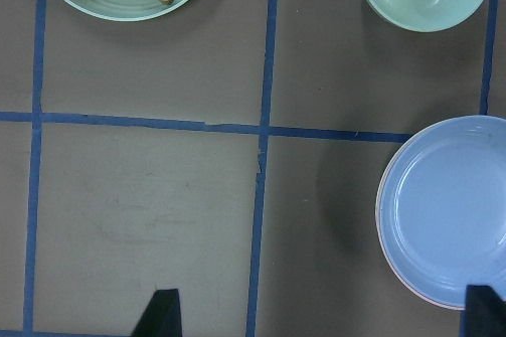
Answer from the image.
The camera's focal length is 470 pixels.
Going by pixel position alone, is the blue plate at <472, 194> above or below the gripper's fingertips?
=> Above.
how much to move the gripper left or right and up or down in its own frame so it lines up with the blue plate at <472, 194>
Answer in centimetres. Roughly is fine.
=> 19 cm right, then 5 cm down.
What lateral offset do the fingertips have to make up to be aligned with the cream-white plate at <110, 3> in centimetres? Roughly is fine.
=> 20 cm left.
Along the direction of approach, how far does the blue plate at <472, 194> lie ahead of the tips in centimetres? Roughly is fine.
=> 35 cm.
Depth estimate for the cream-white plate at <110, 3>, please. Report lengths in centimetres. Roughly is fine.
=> 48 cm.
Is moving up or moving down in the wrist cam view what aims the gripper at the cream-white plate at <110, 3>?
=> Up.
